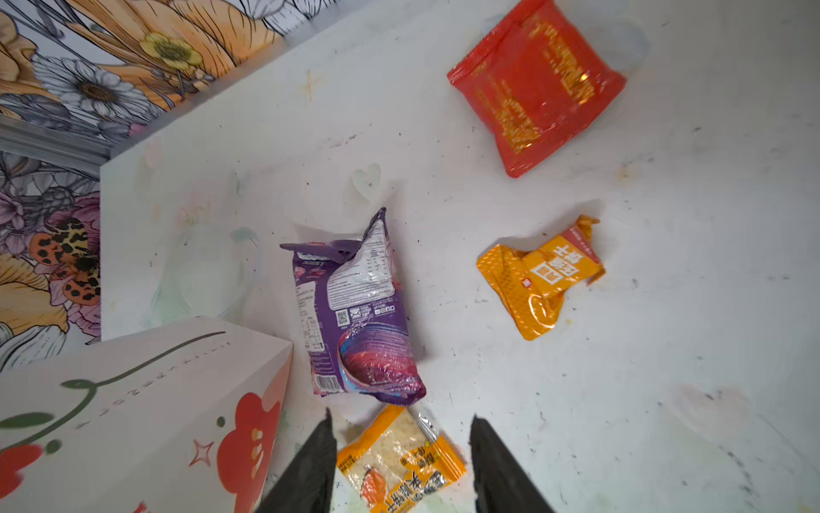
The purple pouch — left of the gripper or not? Yes.
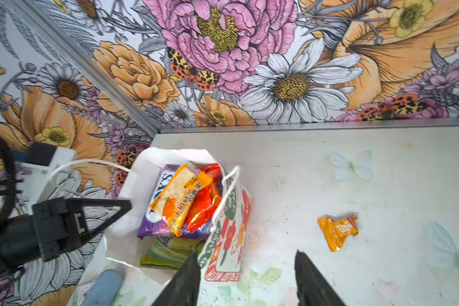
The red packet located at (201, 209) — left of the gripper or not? Yes.
